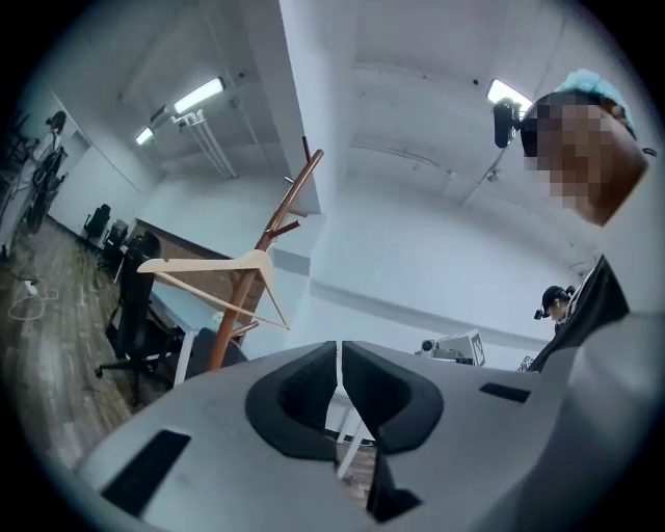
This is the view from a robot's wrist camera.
What's the length of the vector from the spot at pixel x=347, y=138 to the spot at pixel x=345, y=218 (meters)? Use a full sentence.
The spot at pixel x=347, y=138 and the spot at pixel x=345, y=218 sit about 1.00 meters from each other.

What's the length of the vector from the spot at pixel x=451, y=277 to the spot at pixel x=242, y=329 (meters)? Use a full sentence.
The spot at pixel x=451, y=277 and the spot at pixel x=242, y=329 sit about 1.89 meters from each other.

What's the length of the vector from the spot at pixel x=463, y=193 to the spot at pixel x=411, y=253 (meters)? Use a full sentence.
The spot at pixel x=463, y=193 and the spot at pixel x=411, y=253 sit about 1.25 meters from each other.

What's the depth of the spot at pixel x=254, y=253 in this frame (meters)? Use a full sentence.
In this image, the depth of the spot at pixel x=254, y=253 is roughly 0.38 meters.

What's the depth to the spot at pixel x=345, y=218 (meters)? Use a full sentence.
The spot at pixel x=345, y=218 appears at a camera distance of 1.81 meters.

the spot at pixel x=463, y=193 vs the spot at pixel x=242, y=329, which is further away
Use a full sentence.
Out of the spot at pixel x=463, y=193 and the spot at pixel x=242, y=329, the one further from the camera is the spot at pixel x=463, y=193.

From the camera, how far is the spot at pixel x=451, y=277 (meters)? Use a full sentence.
From the lens, the spot at pixel x=451, y=277 is about 1.48 meters away.

How far away does the spot at pixel x=411, y=253 sit from the point where this was shot (meters)? Use a full sentence.
The spot at pixel x=411, y=253 appears at a camera distance of 1.61 meters.

